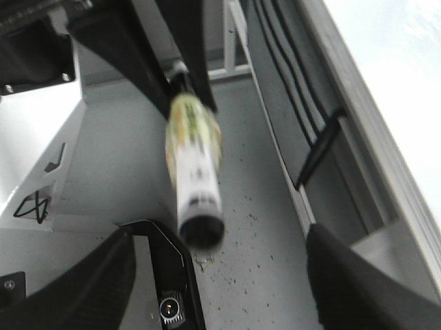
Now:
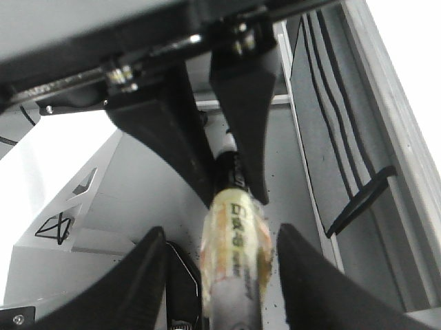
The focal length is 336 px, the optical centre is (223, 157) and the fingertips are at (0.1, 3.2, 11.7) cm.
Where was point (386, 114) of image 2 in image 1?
[326, 55]
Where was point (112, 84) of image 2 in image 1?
[71, 2]
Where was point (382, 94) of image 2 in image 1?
[321, 36]
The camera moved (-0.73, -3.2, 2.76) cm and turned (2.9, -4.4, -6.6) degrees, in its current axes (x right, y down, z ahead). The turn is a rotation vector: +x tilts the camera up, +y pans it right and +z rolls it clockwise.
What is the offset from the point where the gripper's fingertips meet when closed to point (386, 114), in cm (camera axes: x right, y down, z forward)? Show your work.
Same point in image 1: (326, 55)
Lens distortion: small
Corrected for the turn = (326, 55) rotated by (-2.9, 4.4, 6.6) degrees = (364, 85)
Disparity in y = 85 − 114 = -29 px
Pixels from centre = 85 − 157 = -72 px
Depth = (focal length × move down − pixels from centre × move ahead) / disparity = (336 × (-3.2) − (-72) × 2.76) / (-29) = (-1075.2 − (-198.72)) / (-29) = -876.48 / (-29) = 30.2 cm
Right of the camera = (x − centre x) × depth / focal length = (386 − 223) × 30.2 / 336 = 14.7 cm
Down from the camera = (y − centre y) × depth / focal length = (114 − 157) × 30.2 / 336 = -3.9 cm
Offset = (right, down, depth) − fingertips = (14.7, -3.9, 30.2) − (0.1, 3.2, 11.7) = (14.6, -7.1, 18.5) cm
Between the fingers? no
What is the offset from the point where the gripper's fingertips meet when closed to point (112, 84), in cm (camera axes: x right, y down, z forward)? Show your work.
Same point in image 1: (71, 2)
Lens distortion: small
Corrected for the turn = (71, 2) rotated by (-2.9, 4.4, 6.6) degrees = (121, 12)
Disparity in y = 12 − 84 = -72 px
Pixels from centre = 12 − 157 = -145 px
Depth = (focal length × move down − pixels from centre × move ahead) / disparity = (336 × (-3.2) − (-145) × 2.76) / (-72) = (-1075.2 − (-400.2)) / (-72) = -675 / (-72) = 9.4 cm
Right of the camera = (x − centre x) × depth / focal length = (112 − 223) × 9.4 / 336 = -3.1 cm
Down from the camera = (y − centre y) × depth / focal length = (84 − 157) × 9.4 / 336 = -2.0 cm
Offset = (right, down, depth) − fingertips = (-3.1, -2.0, 9.4) − (0.1, 3.2, 11.7) = (-3.2, -5.2, -2.3) cm
Between the fingers? no
